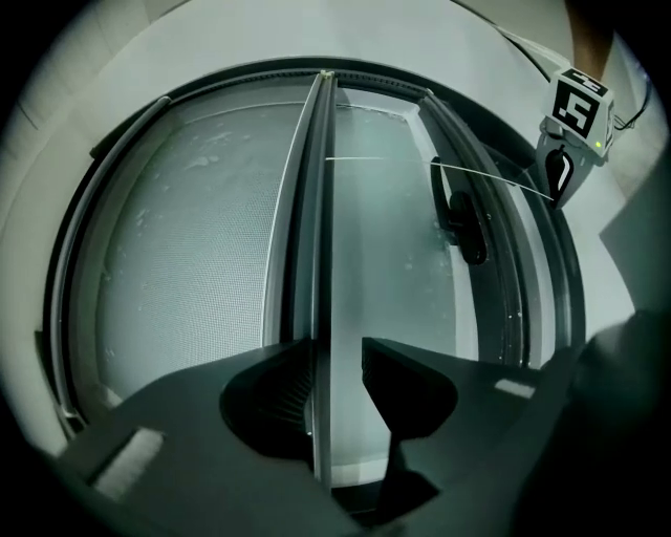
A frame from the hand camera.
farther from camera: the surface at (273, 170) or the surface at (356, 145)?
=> the surface at (356, 145)
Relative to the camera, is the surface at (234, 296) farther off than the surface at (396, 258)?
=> nope
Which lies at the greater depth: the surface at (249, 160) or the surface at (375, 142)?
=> the surface at (375, 142)
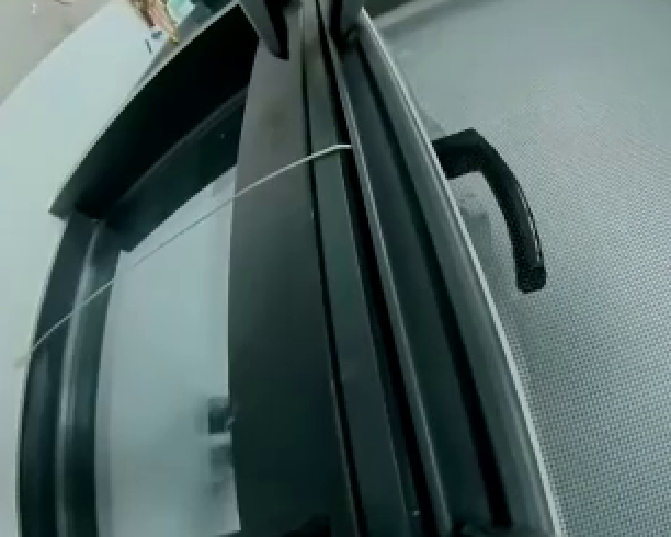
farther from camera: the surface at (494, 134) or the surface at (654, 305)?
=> the surface at (494, 134)
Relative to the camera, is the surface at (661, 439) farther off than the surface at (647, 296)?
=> nope
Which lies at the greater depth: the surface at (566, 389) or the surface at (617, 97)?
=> the surface at (617, 97)
